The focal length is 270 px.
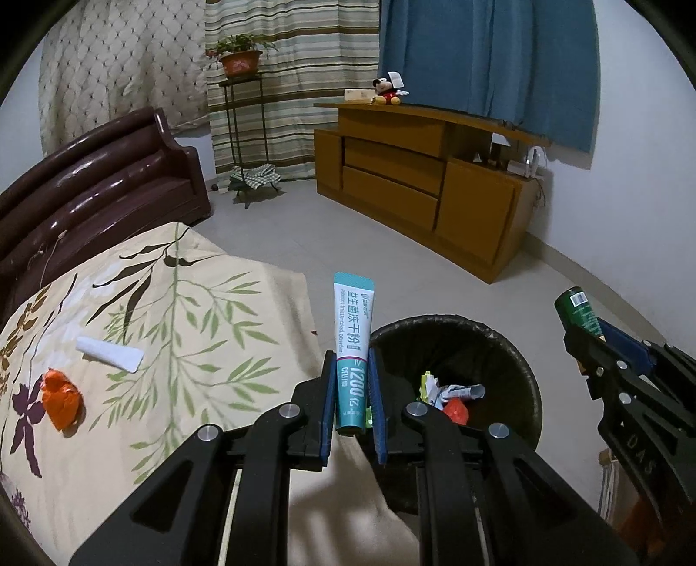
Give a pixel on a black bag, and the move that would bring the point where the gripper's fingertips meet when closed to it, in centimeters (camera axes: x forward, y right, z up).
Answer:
[513,348], offset (15.8, 20.4, -3.5)

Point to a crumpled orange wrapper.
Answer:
(60, 398)

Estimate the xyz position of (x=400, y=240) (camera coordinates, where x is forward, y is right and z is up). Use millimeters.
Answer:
(1391, 259, 282)

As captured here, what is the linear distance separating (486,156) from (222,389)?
4.379 feet

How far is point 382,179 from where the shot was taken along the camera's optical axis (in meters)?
1.312

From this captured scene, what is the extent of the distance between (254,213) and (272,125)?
739 mm

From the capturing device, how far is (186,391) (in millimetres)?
147

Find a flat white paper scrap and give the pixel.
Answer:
[108, 351]

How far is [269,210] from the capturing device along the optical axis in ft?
5.537

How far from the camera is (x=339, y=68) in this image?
144.6 cm

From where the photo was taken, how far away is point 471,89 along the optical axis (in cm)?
106.3

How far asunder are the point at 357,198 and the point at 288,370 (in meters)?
1.529

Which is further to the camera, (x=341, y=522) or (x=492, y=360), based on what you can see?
(x=492, y=360)

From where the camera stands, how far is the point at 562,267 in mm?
1209

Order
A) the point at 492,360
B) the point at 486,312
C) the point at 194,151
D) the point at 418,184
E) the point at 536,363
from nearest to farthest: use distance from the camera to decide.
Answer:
the point at 492,360, the point at 536,363, the point at 486,312, the point at 418,184, the point at 194,151

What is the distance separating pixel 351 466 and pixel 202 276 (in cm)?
21.8

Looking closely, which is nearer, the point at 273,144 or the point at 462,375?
the point at 462,375

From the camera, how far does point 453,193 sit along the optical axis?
103.9cm

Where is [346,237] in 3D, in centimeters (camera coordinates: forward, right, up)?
(141.4, -3.3, 29.7)

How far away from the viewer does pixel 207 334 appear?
0.604 ft
